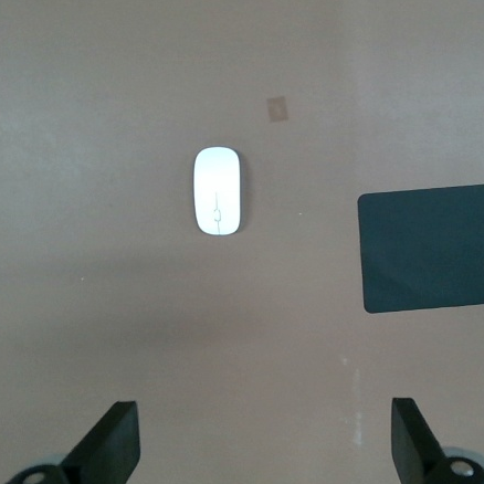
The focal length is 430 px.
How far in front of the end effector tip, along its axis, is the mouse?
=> 39.2cm
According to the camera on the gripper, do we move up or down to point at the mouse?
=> up
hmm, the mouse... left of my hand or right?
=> left
